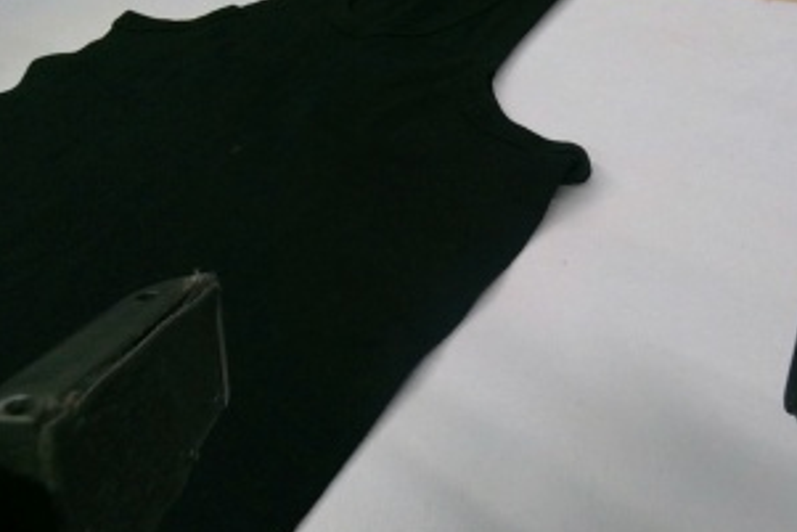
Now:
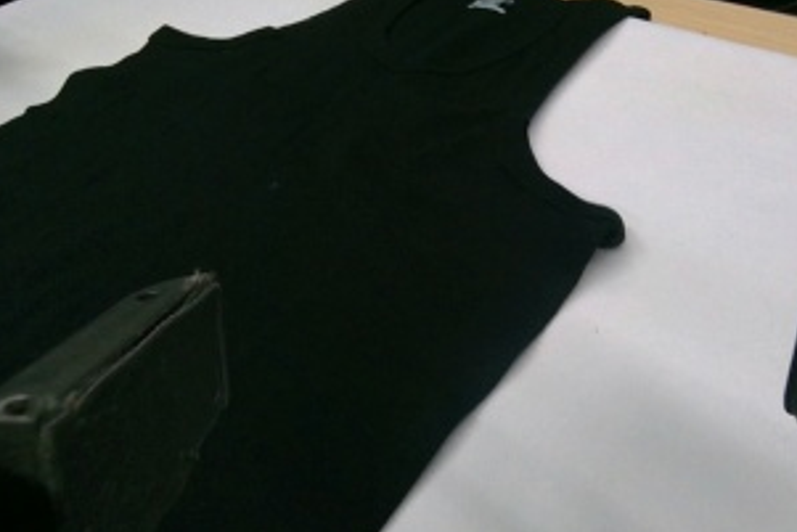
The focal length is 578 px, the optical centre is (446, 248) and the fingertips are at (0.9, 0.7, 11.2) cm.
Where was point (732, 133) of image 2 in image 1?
[698, 70]
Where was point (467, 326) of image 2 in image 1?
[431, 265]
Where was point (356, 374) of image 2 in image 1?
[318, 318]
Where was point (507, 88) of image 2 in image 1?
[471, 45]
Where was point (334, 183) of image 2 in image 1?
[297, 143]
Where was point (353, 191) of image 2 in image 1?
[316, 149]
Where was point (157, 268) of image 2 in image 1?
[119, 234]
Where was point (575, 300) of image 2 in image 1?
[542, 234]
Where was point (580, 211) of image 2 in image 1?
[545, 150]
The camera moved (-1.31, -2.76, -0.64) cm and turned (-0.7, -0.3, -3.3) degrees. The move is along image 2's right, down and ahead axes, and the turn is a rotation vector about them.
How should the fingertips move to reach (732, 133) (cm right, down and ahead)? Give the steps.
Same point in image 1: (698, 70)
Lens distortion: small
Corrected for the turn = (698, 70) rotated by (0.7, 0.3, 3.3) degrees = (713, 77)
Disparity in y = 77 - 133 = -56 px
Pixels from centre = 77 - 248 = -171 px
Depth = (focal length · move down - pixels from centre · move ahead) / disparity = (578 · (-2.76) - (-171) · (-0.64)) / (-56) = (-1595.28 - 109.44) / (-56) = -1704.72 / (-56) = 30.4 cm
Right of the camera = (x - centre x) · depth / focal length = (732 - 446) · 30.4 / 578 = 15.0 cm
Down from the camera = (y - centre y) · depth / focal length = (133 - 248) · 30.4 / 578 = -6.0 cm
From the fingertips = (right, down, depth) - fingertips = (15.0, -6.0, 30.4) - (0.9, 0.7, 11.2) = (14.1, -6.7, 19.2) cm
Would the fingertips close on that exact spot? no
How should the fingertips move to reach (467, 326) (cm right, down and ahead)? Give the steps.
Same point in image 1: (431, 265)
Lens distortion: small
Corrected for the turn = (431, 265) rotated by (0.7, 0.3, 3.3) degrees = (433, 257)
Disparity in y = 257 - 326 = -69 px
Pixels from centre = 257 - 248 = 9 px
Depth = (focal length · move down - pixels from centre · move ahead) / disparity = (578 · (-2.76) - 9 · (-0.64)) / (-69) = (-1595.28 - (-5.76)) / (-69) = -1589.52 / (-69) = 23.0 cm
Right of the camera = (x - centre x) · depth / focal length = (467 - 446) · 23.0 / 578 = 0.8 cm
Down from the camera = (y - centre y) · depth / focal length = (326 - 248) · 23.0 / 578 = 3.1 cm
From the fingertips = (right, down, depth) - fingertips = (0.8, 3.1, 23.0) - (0.9, 0.7, 11.2) = (-0.1, 2.4, 11.8) cm
Would the fingertips close on that exact spot? no
